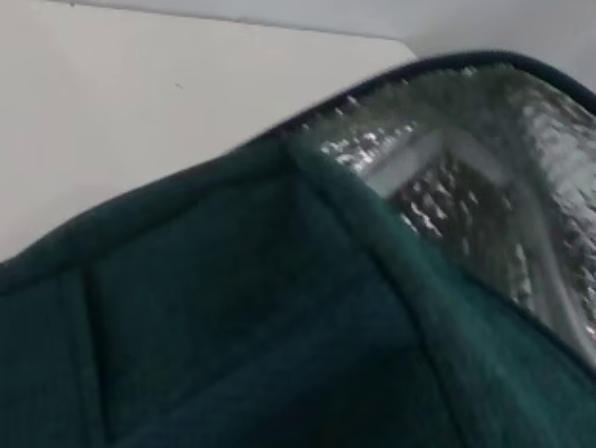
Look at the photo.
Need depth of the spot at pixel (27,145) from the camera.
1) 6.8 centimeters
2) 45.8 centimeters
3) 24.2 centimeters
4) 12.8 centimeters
2) 45.8 centimeters
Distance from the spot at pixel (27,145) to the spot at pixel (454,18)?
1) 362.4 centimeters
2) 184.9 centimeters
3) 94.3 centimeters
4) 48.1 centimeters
4) 48.1 centimeters
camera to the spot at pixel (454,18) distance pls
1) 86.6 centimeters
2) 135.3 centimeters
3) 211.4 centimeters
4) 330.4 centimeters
1) 86.6 centimeters
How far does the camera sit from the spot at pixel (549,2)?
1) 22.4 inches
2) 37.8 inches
2) 37.8 inches
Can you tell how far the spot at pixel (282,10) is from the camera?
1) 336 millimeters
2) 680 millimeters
2) 680 millimeters
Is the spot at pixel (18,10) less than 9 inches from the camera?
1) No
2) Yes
1) No
